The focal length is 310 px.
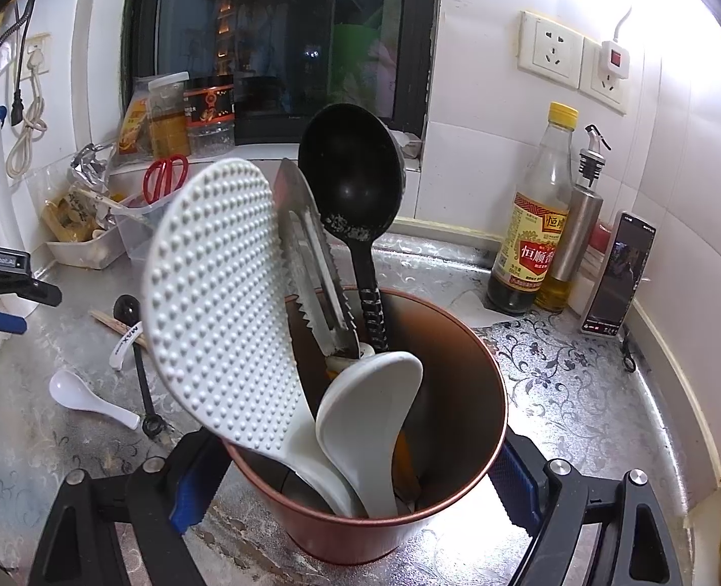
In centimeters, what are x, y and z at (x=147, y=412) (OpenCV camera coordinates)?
(-17.8, 9.6, 20.2)

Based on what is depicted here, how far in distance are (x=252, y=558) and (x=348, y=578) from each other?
0.198ft

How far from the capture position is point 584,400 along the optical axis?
0.802 feet

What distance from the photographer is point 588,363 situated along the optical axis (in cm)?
28.6

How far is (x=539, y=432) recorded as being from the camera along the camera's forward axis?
218 mm

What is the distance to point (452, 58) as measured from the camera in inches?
11.13

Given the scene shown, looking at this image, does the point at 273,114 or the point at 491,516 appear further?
the point at 273,114

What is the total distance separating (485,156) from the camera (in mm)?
349

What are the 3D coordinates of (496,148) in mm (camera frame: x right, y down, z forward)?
(171, -185, 339)

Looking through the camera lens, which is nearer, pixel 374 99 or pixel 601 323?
pixel 601 323

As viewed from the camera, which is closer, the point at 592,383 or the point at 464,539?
the point at 464,539

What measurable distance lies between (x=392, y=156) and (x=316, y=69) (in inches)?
18.56

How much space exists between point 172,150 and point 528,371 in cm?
58.4

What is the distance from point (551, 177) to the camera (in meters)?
0.259

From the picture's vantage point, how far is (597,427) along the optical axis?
216 millimetres

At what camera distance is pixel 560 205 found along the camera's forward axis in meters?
0.265

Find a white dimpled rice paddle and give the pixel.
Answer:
[216, 302]

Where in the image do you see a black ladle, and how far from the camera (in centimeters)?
(348, 171), 10.5 centimeters

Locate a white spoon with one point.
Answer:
[364, 401]

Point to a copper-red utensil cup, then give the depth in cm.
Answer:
(458, 361), 11.5 cm

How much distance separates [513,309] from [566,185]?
0.158 m
